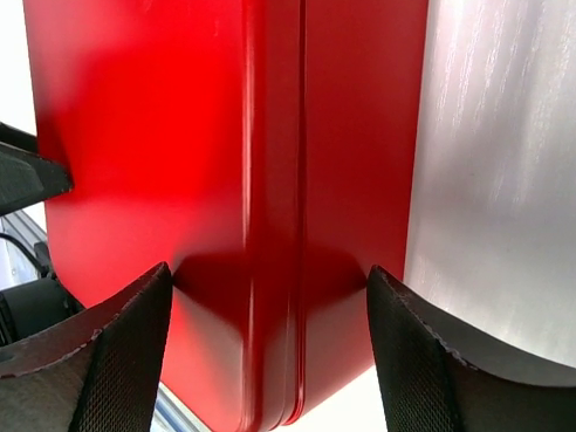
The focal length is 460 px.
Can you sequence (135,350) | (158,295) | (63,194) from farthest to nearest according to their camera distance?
(63,194) > (158,295) > (135,350)

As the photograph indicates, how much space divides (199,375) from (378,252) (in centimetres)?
7.0

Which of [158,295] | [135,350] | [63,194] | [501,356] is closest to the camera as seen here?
[501,356]

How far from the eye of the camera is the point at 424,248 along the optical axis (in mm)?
158

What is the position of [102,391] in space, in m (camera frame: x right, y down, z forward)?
(-0.037, 0.035, 0.089)

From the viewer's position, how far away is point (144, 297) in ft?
0.38

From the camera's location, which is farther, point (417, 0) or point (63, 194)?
point (63, 194)

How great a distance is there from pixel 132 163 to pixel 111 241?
42 millimetres

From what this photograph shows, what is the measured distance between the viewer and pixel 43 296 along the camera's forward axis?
1.489 ft

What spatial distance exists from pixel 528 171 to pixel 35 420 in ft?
0.42

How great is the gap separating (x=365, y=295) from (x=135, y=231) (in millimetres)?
84

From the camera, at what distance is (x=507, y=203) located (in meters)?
0.13

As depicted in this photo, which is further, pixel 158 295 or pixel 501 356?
pixel 158 295

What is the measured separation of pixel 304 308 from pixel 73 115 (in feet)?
0.43

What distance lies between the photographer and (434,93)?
0.14 meters

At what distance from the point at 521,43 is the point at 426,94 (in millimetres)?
30

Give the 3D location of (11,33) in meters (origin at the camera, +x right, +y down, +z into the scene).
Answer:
(-0.277, -0.183, 0.451)

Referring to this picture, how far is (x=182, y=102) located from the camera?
12.7 cm

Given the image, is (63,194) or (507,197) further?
(63,194)

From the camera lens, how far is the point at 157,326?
0.426 ft

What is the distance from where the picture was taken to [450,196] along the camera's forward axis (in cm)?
14.6

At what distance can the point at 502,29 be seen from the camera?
0.408 feet

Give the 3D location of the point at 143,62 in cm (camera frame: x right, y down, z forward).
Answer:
(-4.4, -4.7, 14.0)
